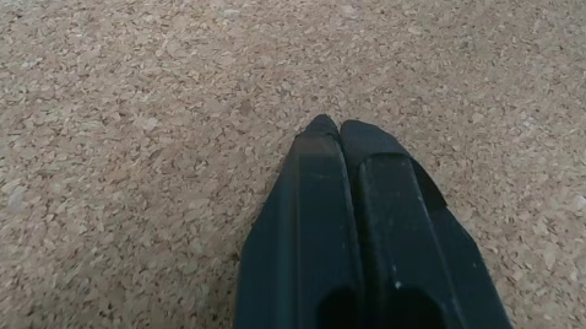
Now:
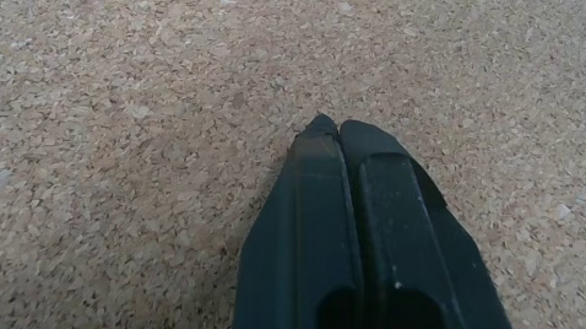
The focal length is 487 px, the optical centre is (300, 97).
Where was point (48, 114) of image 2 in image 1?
[60, 130]
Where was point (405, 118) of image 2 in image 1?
[413, 116]
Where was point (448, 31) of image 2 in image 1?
[453, 27]
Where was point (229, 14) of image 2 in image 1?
[233, 23]
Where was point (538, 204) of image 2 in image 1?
[554, 196]
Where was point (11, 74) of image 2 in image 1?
[23, 93]
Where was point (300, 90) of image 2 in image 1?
[307, 94]
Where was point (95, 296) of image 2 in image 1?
[110, 306]
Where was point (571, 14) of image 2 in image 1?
[579, 3]
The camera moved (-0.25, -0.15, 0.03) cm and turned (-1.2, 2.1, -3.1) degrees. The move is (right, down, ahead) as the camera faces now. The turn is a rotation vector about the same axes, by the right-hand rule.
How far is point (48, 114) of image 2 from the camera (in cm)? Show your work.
In image 1: (60, 130)
Lens distortion: small
Corrected for the turn = (60, 130) rotated by (1.2, -2.1, 3.1) degrees = (36, 107)
Disparity in x = 36 - 48 = -12 px
Pixels from centre = 36 - 300 = -264 px
Depth = (focal length * move right - pixels from centre * move ahead) / disparity = (487 * (-0.25) - (-264) * 0.03) / (-12) = (-121.75 - (-7.92)) / (-12) = -113.83 / (-12) = 9.5 cm
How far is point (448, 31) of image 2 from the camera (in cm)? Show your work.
In image 1: (453, 27)
Lens distortion: small
Corrected for the turn = (453, 27) rotated by (1.2, -2.1, 3.1) degrees = (438, 25)
Disparity in x = 438 - 448 = -10 px
Pixels from centre = 438 - 300 = 138 px
Depth = (focal length * move right - pixels from centre * move ahead) / disparity = (487 * (-0.25) - 138 * 0.03) / (-10) = (-121.75 - 4.14) / (-10) = -125.89 / (-10) = 12.6 cm
